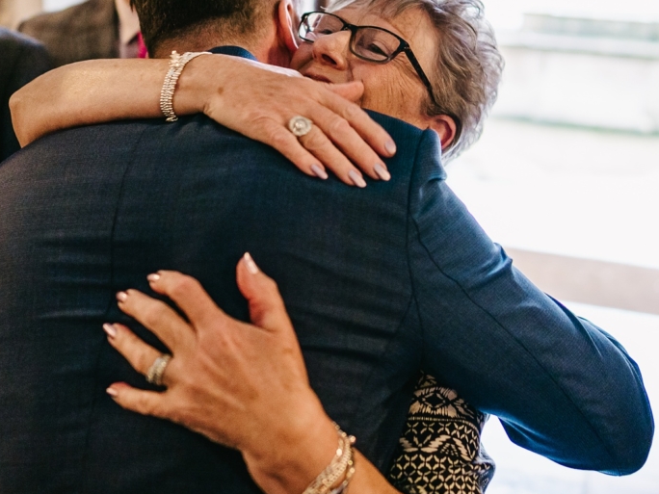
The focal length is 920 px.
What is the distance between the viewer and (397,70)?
4.28 feet

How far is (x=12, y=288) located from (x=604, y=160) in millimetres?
9742

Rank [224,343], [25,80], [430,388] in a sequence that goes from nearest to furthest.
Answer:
[224,343], [430,388], [25,80]

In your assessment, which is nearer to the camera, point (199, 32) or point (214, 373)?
point (214, 373)

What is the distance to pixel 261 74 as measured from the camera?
43.1 inches

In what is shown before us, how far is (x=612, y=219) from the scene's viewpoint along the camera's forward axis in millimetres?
7437

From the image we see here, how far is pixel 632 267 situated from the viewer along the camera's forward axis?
6093 millimetres

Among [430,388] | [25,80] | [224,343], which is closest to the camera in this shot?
[224,343]

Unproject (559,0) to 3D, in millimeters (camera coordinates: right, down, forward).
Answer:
(3175, -3444, 13130)

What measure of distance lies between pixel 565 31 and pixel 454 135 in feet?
37.5

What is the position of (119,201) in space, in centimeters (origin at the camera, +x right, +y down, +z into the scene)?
(-23, -5, 100)

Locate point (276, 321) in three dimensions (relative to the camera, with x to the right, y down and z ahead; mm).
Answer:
(-57, 78, 982)

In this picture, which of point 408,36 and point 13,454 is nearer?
point 13,454

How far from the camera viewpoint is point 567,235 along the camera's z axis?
22.5ft

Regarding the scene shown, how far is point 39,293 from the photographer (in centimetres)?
102

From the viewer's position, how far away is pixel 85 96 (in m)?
1.15

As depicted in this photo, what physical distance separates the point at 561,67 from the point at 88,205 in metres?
11.1

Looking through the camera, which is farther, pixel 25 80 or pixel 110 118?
pixel 25 80

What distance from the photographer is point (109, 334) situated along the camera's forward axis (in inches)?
39.6

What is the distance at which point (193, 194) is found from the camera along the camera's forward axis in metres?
0.98

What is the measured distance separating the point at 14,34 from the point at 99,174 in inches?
44.3

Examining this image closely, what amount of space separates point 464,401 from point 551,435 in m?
0.11

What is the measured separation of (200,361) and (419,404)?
320 millimetres
